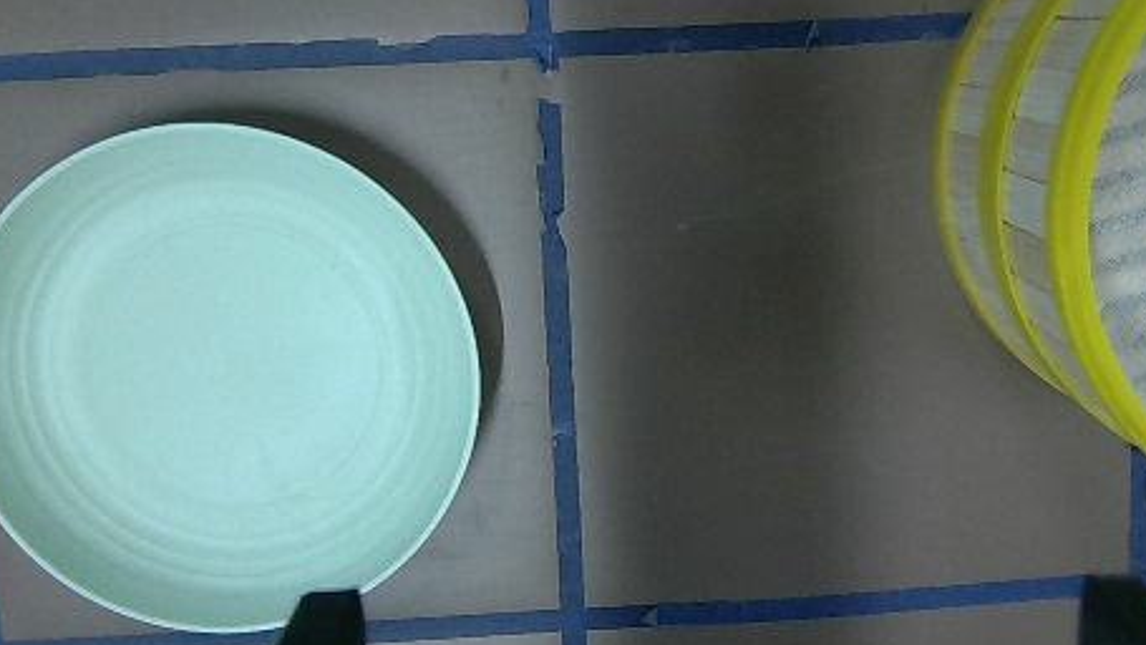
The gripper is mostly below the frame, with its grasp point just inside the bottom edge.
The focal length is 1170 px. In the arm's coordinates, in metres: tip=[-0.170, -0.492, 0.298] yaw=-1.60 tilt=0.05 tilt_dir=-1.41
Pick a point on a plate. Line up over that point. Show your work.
Plate: at (210, 356)
Spot straight below the gripper: (624, 260)
Gap right in the picture ≈ -0.167 m
Gap up in the picture ≈ -0.034 m
Picture right, in the arm's axes = (cos(yaw), sin(yaw)) = (cos(-1.60), sin(-1.60)) = (-0.029, -1.000)
Picture up, in the arm's axes = (-sin(yaw), cos(yaw)) = (1.000, -0.029)
Move = gap right × picture right + gap up × picture up = -0.167 × (-0.029, -1.000) + (-0.034) × (1.000, -0.029) = (-0.029, 0.168) m
Target = tip + move = (-0.170, -0.492) + (-0.029, 0.168) = (-0.199, -0.324) m
Distance to move = √((-0.029)² + 0.168²) = 0.170 m
Already lined up (within 0.02 m)? 0.170 ≥ 0.02, so no
